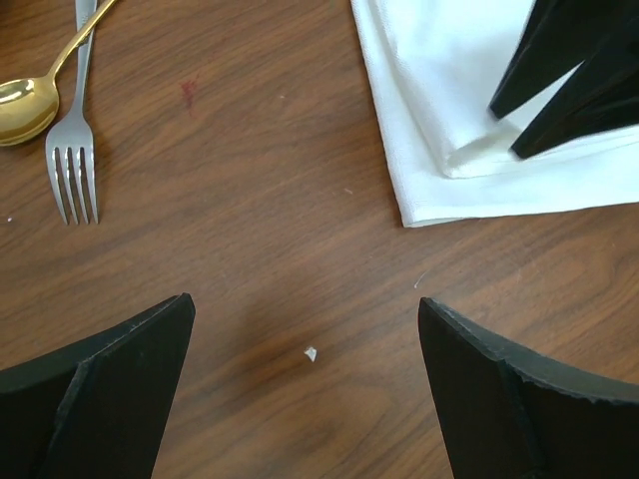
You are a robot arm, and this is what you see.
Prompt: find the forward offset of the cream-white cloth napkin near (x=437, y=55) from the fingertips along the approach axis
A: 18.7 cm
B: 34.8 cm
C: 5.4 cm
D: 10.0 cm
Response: A

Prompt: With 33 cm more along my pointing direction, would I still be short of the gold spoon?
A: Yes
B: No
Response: B

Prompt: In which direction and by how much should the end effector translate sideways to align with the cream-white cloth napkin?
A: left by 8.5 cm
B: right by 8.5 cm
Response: B

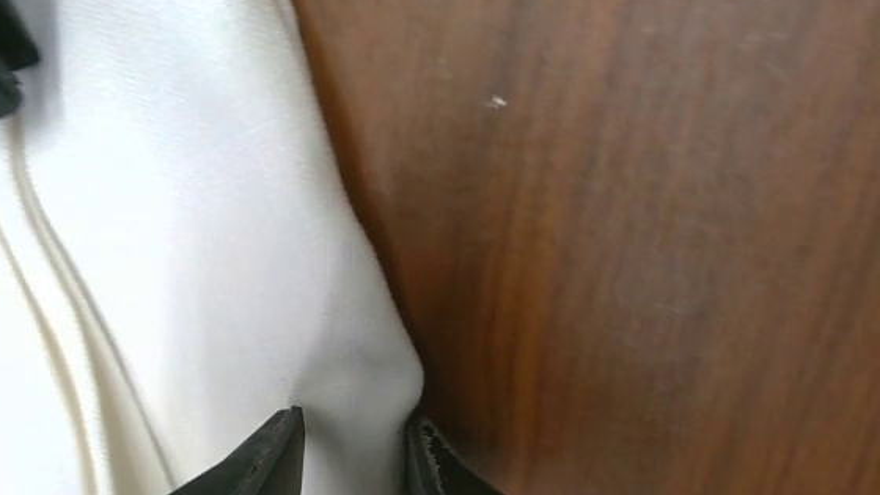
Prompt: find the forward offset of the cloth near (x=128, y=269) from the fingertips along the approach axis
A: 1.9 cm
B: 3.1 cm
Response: B

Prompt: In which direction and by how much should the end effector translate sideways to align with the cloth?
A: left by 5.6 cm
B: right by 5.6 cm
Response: A

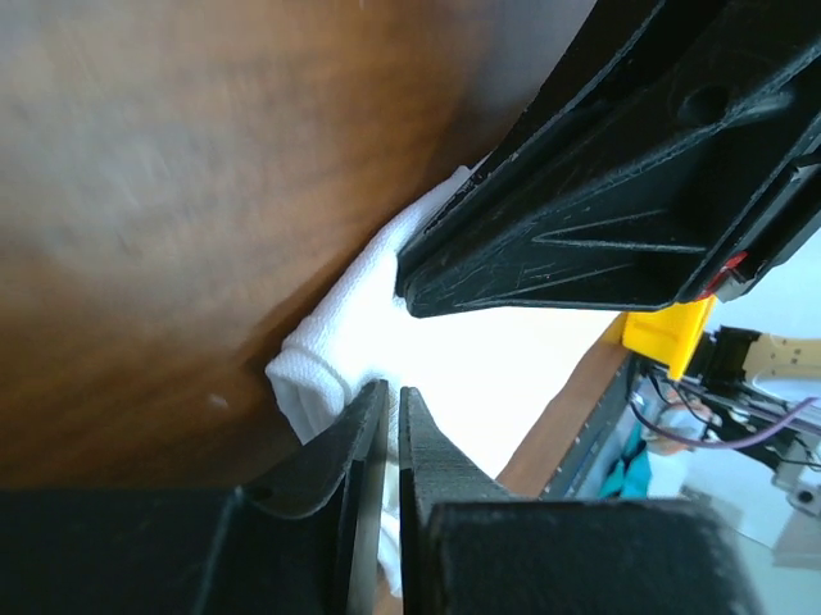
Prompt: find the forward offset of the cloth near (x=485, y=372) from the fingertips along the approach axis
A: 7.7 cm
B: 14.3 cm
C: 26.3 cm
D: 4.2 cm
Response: D

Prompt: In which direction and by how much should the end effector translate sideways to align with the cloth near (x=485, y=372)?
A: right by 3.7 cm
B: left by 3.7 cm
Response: A

